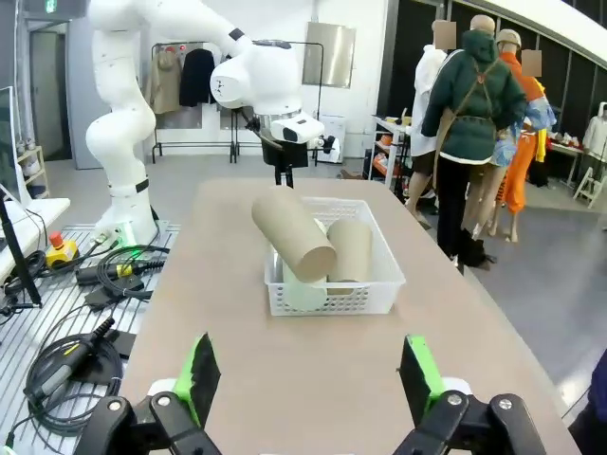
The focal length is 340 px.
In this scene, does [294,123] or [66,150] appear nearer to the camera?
[294,123]

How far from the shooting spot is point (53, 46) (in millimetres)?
3350

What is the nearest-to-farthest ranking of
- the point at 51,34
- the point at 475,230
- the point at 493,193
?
1. the point at 493,193
2. the point at 475,230
3. the point at 51,34

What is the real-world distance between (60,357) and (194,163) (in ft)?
11.915

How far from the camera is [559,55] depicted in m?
3.527

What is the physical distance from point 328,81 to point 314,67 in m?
0.248

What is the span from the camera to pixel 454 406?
9.0 cm

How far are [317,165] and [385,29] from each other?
76.20 inches

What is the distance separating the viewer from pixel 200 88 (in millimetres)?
3582

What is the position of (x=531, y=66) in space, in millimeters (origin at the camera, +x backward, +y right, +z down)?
(-2068, 1810, -1380)

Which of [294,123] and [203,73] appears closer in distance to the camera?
[294,123]

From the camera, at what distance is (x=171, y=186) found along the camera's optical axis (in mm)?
3200

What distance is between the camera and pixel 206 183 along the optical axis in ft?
3.280

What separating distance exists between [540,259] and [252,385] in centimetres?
286.1

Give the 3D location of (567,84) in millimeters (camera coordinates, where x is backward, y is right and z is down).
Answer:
(-3752, 4017, -2368)

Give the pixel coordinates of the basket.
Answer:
[379,285]

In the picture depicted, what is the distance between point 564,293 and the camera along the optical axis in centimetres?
199.6

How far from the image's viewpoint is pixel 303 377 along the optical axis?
42.5 cm
